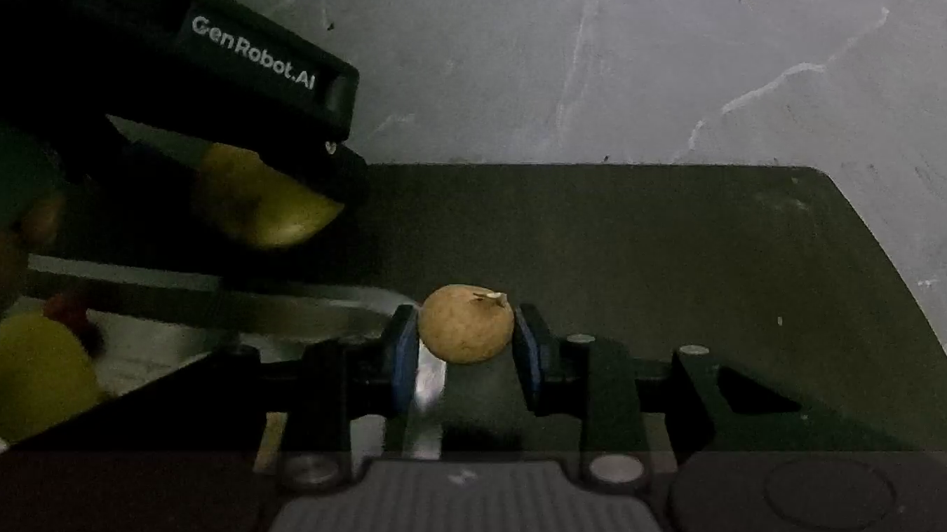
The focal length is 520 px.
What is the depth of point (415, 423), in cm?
16.1
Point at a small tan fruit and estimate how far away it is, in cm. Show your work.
Pixel: (465, 324)
Edges: (466, 285), (466, 363)
Apparent size = 363 − 285 = 78 px
Actual size ≈ 2.0 cm
Distance from the camera = focal length × actual size ÷ apparent size = 520 × 2.0 ÷ 78 = 13.3 cm
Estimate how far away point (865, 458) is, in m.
0.046
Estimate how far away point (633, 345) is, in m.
0.194
